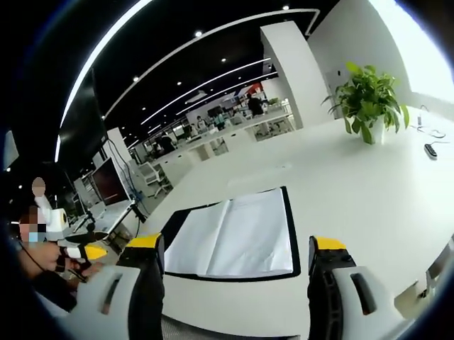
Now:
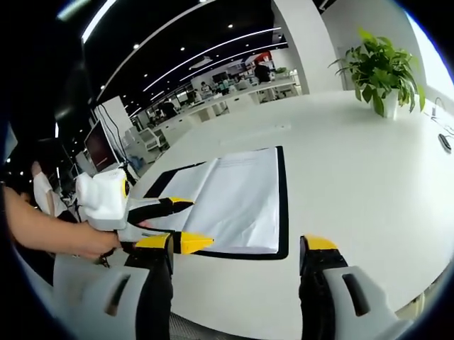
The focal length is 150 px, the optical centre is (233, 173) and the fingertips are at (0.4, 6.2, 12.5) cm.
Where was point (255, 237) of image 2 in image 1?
[275, 263]
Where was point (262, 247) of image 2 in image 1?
[281, 269]
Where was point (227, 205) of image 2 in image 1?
[246, 241]
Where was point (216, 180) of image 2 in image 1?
[232, 221]
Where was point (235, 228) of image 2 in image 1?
[257, 258]
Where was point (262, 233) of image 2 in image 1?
[280, 259]
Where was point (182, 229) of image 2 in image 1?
[209, 263]
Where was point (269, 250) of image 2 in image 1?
[287, 271]
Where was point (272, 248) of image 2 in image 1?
[289, 269]
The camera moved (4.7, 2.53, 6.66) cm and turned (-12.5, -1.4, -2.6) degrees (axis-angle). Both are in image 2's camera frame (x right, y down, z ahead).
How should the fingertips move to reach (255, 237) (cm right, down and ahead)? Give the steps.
Same point in image 1: (275, 263)
Lens distortion: too large to triangulate
Estimated depth ≈ 20.3 cm
Right of the camera ≈ 3.3 cm
Down from the camera ≈ 9.4 cm
From the fingertips = (right, down, depth) - fingertips = (3.3, 9.4, 20.3) - (0.4, 6.2, 12.5) = (2.9, 3.2, 7.8) cm
Between the fingers? no
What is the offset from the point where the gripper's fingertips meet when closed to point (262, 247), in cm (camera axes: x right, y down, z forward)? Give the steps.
Same point in image 1: (281, 269)
Lens distortion: too large to triangulate
Estimated depth ≈ 18.9 cm
Right of the camera ≈ 4.1 cm
Down from the camera ≈ 10.4 cm
From the fingertips = (right, down, depth) - fingertips = (4.1, 10.4, 18.9) - (0.4, 6.2, 12.5) = (3.7, 4.2, 6.4) cm
Between the fingers? no
